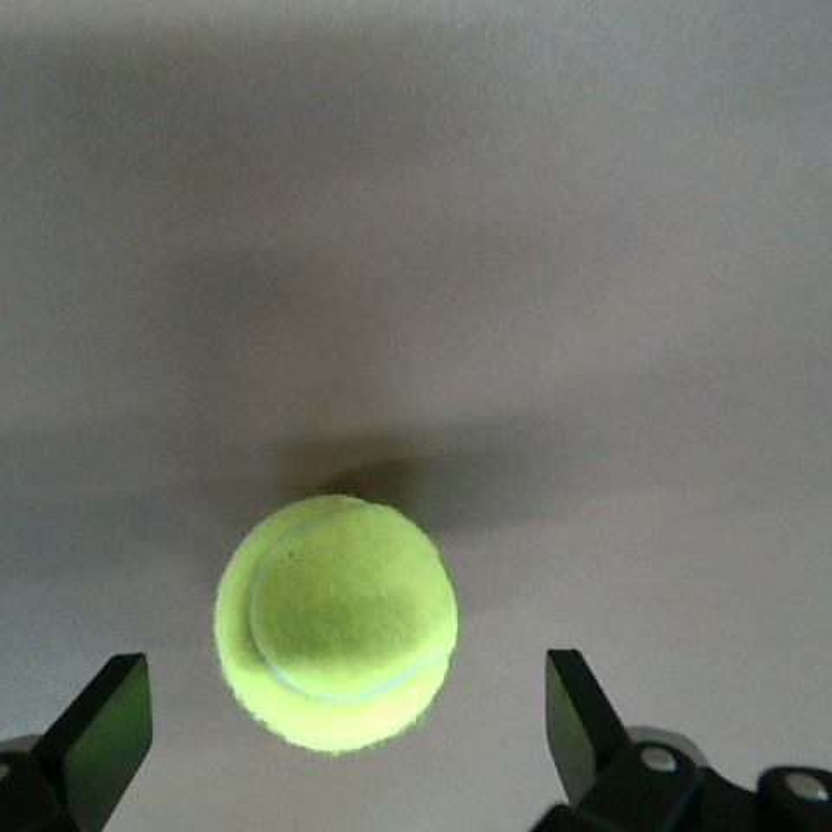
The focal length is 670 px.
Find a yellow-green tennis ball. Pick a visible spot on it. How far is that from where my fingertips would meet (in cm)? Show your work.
Where the fingertips would meet: pixel (348, 663), depth ≈ 16.4 cm
Yellow-green tennis ball: pixel (337, 611), depth ≈ 16.0 cm
Ahead = object depth − fingertip depth = 16.0 − 16.4 = -0.4 cm
Right of the fingertips ≈ -0.2 cm
Down from the fingertips ≈ -1.4 cm
Straight-line distance = √(ahead² + right² + down²) = √((-0.4)² + (-0.2)² + (-1.4)²) = 1.5 cm
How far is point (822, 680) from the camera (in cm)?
26.0
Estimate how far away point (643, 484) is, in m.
0.210
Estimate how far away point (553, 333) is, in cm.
18.4
